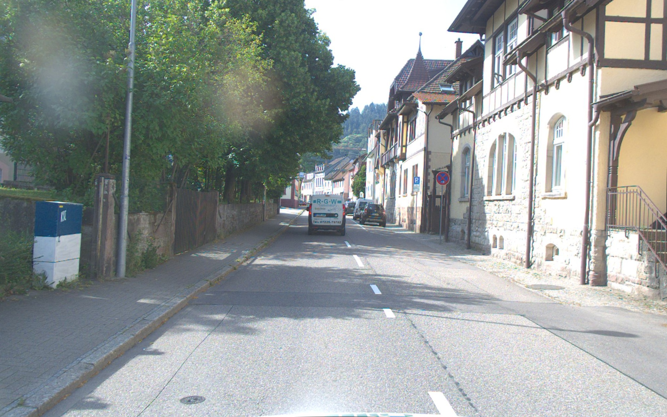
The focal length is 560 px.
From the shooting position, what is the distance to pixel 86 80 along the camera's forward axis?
29.2 feet

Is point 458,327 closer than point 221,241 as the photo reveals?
Yes

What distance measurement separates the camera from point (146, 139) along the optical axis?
414 inches

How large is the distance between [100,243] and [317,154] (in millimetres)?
24756

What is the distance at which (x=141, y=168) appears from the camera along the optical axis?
1115 cm

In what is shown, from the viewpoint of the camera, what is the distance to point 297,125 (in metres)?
24.2

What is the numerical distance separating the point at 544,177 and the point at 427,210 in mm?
18679

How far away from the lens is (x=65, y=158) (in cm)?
1085

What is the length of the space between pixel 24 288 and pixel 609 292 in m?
10.0

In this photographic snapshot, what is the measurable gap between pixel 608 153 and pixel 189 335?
9621 millimetres

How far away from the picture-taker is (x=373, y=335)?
6477mm

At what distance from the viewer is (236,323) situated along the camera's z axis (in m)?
6.96

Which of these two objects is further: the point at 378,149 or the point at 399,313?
the point at 378,149

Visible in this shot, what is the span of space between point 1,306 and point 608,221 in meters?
11.1

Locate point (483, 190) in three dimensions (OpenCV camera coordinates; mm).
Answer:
(5297, -501, 20555)

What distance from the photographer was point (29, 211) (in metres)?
9.22

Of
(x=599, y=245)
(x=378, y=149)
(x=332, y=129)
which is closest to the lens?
(x=599, y=245)

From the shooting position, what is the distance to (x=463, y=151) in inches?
942

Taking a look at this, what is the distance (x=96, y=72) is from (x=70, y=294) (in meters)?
3.43

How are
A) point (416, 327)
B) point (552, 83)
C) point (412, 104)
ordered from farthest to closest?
point (412, 104)
point (552, 83)
point (416, 327)

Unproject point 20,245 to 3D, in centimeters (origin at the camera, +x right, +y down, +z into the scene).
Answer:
(-458, 55, 806)

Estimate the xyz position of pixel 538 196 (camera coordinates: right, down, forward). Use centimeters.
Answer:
(542, -23, 1523)
